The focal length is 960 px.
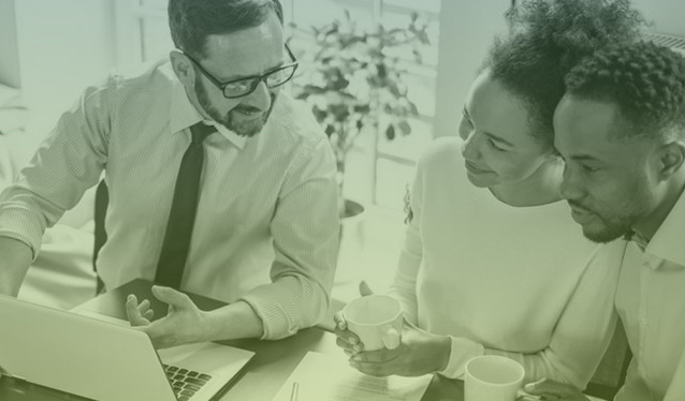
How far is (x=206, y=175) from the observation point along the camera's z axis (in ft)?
6.32

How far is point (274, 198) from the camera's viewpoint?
1.90 metres

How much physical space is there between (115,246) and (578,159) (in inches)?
40.1

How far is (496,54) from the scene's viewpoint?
5.03 ft

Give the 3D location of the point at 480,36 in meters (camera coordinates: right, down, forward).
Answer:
(0.22, -0.27, 1.56)

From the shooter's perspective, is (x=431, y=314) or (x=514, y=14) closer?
(x=514, y=14)

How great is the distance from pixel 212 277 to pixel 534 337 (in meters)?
0.67

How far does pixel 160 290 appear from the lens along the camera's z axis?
166cm

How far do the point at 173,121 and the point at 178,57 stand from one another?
14 centimetres

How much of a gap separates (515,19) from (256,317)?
0.70 meters

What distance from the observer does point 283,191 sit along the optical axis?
1893 millimetres

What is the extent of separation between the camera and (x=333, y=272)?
6.22 feet

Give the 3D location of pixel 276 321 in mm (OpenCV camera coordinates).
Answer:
(-120, 220, 1748)

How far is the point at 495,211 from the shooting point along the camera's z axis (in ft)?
5.61

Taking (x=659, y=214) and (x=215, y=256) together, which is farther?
(x=215, y=256)

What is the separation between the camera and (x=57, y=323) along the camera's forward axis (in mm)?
1608

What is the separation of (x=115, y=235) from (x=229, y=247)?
256mm

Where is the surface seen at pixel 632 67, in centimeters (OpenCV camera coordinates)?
(41, -19, 136)

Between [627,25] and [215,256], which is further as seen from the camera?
[215,256]

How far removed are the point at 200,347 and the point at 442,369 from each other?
44cm

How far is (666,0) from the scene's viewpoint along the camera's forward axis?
143cm
